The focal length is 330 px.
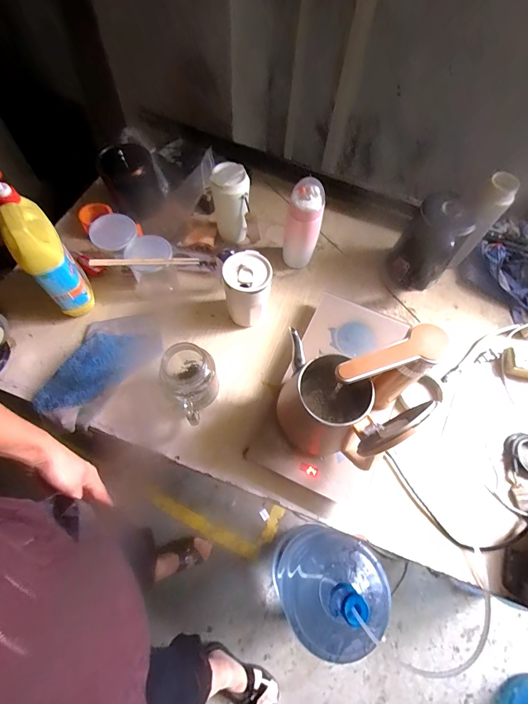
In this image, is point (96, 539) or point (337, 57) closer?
point (96, 539)

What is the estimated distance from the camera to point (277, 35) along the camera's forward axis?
90.2 cm

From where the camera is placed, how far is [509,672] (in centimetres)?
100.0

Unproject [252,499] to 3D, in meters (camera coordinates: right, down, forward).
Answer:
(-0.043, 0.536, 1.193)

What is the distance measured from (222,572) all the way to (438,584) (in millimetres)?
732

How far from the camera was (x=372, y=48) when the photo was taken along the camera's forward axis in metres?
0.81

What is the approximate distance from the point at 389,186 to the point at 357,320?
70.7cm

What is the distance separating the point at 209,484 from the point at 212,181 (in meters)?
1.00

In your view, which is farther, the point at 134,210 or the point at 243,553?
the point at 243,553

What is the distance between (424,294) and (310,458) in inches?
18.34

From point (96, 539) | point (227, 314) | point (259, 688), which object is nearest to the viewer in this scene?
point (96, 539)

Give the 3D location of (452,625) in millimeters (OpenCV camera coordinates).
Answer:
(614, 890, 1055)

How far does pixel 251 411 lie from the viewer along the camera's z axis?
0.60 m

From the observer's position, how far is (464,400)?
634 millimetres

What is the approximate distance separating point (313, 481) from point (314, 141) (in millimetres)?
1054

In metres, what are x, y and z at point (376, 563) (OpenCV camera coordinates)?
(0.284, 0.534, 0.820)

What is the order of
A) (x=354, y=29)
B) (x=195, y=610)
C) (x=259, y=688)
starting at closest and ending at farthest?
(x=354, y=29)
(x=259, y=688)
(x=195, y=610)

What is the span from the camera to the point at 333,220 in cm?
80.1

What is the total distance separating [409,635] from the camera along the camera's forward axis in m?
1.03

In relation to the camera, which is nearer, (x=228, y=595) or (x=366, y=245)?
(x=366, y=245)

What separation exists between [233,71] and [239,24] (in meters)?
0.13

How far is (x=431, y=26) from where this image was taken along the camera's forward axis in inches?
30.20

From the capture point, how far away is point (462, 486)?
57.0 cm
